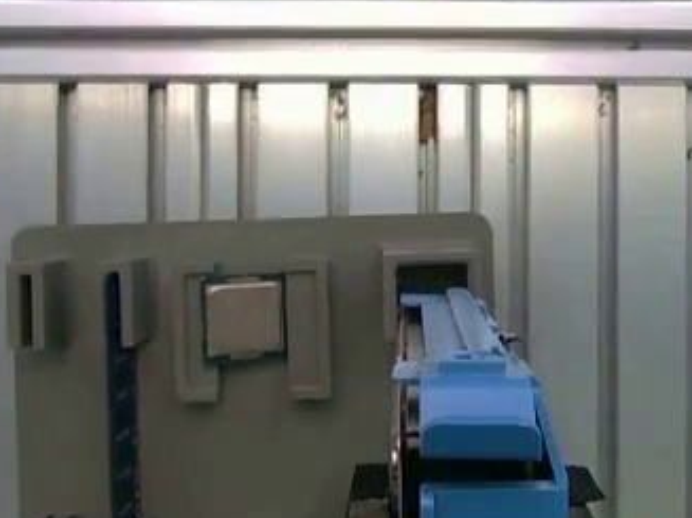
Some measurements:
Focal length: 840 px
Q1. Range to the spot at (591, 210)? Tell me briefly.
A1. 36.7 centimeters from the camera.

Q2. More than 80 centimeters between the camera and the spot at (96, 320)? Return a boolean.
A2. False

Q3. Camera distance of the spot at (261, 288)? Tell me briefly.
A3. Maybe 36.1 centimeters.

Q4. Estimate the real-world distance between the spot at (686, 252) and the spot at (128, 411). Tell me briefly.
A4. ~25.2 centimeters

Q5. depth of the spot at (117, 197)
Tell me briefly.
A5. 37.9 centimeters.

